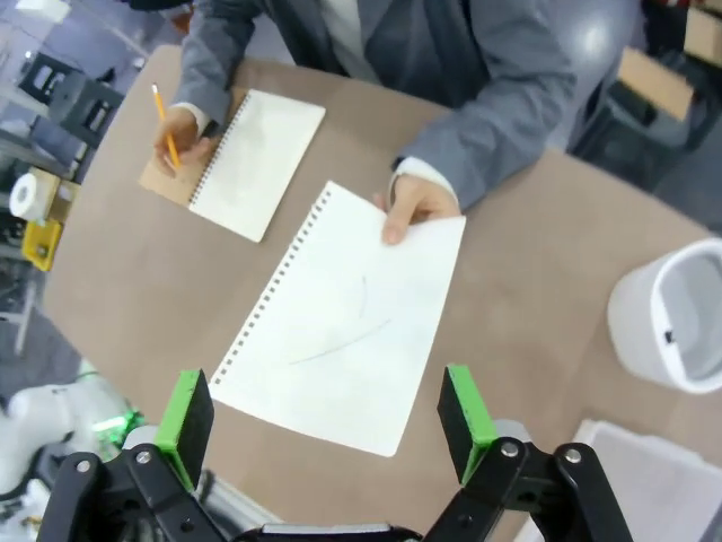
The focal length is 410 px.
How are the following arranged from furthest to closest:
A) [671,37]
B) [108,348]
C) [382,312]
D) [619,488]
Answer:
[671,37], [108,348], [619,488], [382,312]

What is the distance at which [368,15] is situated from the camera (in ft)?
1.53

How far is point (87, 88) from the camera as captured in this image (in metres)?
1.47

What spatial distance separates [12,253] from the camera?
1740 mm

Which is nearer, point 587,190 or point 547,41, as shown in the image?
point 547,41

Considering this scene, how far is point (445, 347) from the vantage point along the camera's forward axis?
1.505 ft

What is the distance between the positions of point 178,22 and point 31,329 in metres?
1.95

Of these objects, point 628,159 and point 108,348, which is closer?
point 108,348

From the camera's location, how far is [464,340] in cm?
45.4

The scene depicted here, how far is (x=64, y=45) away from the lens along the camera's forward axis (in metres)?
2.24

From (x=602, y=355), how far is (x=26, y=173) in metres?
2.46

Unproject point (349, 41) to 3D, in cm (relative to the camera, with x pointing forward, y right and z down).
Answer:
(55.3, -1.9, -36.3)

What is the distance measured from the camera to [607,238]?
1.384 ft

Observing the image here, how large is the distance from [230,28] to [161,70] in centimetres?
18.7

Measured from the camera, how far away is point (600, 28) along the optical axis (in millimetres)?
1300

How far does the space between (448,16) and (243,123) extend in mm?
331

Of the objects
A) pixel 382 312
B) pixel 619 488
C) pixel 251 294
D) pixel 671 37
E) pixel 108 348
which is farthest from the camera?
pixel 671 37

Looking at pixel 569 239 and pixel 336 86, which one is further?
pixel 336 86

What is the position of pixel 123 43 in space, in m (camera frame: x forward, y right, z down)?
(1.988, -1.516, -1.504)

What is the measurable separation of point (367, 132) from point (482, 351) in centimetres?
31.2

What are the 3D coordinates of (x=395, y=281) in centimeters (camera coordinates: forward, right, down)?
(32.0, 2.7, 0.2)

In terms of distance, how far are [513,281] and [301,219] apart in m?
0.28

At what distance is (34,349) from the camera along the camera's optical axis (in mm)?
1842
